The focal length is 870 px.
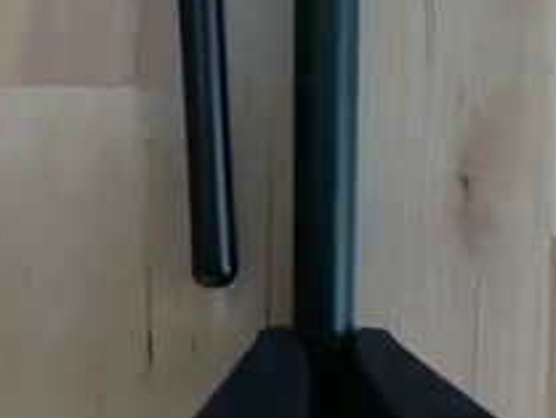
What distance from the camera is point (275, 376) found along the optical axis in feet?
0.290

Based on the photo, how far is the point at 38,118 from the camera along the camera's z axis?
0.305 ft

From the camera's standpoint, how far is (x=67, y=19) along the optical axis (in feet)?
0.304

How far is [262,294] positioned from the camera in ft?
0.310

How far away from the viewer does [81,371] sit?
0.094 meters

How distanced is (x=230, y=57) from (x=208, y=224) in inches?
0.73

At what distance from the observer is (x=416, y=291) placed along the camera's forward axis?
3.75 inches

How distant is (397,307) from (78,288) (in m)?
0.035

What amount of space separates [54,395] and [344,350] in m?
0.032

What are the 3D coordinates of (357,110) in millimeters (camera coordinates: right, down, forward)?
(9, -11, 93)

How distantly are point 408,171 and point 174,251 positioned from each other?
0.089 feet

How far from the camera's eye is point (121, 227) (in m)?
0.094

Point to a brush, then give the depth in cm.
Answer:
(323, 107), 8.9 cm

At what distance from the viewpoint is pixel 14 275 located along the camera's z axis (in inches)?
3.67

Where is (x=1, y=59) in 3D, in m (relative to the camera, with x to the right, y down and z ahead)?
(-0.030, -0.016, 0.092)
